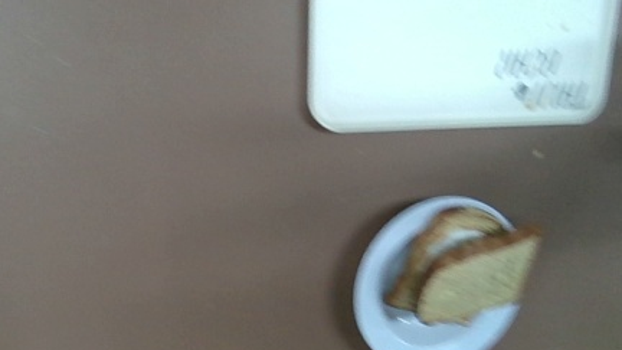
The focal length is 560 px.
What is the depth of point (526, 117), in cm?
66.9
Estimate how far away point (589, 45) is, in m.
0.66
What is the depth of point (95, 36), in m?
0.55
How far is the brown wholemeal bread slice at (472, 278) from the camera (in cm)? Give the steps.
Real span ≈ 13.6 cm
Edges: (419, 298), (534, 256)
Apparent span = √((534 − 419)² + (298 − 256)²) = 122 px
Distance from the camera = focal length × real span ÷ apparent span = 560 × 13.6 ÷ 122 = 62.4 cm
